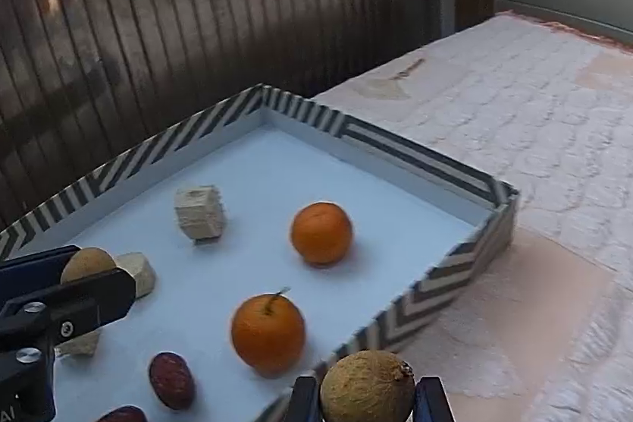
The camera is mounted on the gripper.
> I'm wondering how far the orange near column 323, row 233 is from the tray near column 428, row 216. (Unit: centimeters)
approx. 7.0 cm
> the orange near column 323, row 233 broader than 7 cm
no
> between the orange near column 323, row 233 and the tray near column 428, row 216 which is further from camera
the tray
